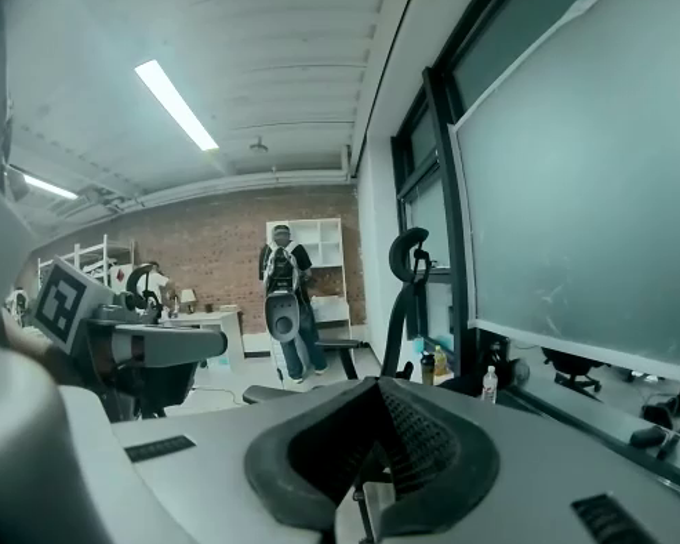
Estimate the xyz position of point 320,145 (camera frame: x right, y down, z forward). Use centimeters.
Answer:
(-31.1, -172.9, 265.2)

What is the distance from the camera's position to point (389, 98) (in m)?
1.49

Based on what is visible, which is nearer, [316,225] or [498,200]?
[498,200]

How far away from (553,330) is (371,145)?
7.508 ft

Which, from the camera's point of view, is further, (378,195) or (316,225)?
(316,225)

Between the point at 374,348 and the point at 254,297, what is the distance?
6.137 ft

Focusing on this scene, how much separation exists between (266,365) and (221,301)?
118.3 centimetres

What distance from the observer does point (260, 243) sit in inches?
121.43

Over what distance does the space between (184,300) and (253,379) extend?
5.411ft

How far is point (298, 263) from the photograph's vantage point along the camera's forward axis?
2.21m

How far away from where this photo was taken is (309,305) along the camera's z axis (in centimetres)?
232.5

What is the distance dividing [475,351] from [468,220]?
80.5cm

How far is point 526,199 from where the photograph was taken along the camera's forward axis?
639 millimetres

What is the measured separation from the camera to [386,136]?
2.05 m

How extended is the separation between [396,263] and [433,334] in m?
1.58

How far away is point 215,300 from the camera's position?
303.2cm

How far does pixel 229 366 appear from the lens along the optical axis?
249.6 centimetres

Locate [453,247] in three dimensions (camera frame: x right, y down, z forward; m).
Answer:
(0.654, -0.145, 1.094)

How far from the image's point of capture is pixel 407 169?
2.02 meters

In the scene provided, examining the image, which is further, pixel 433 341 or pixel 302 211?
pixel 302 211

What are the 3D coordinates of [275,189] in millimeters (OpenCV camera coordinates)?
(-1023, -1255, 3116)

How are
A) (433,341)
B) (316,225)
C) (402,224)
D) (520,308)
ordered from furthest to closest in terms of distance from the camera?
(316,225)
(402,224)
(433,341)
(520,308)

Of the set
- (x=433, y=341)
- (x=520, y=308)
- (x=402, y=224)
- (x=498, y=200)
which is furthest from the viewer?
(x=402, y=224)
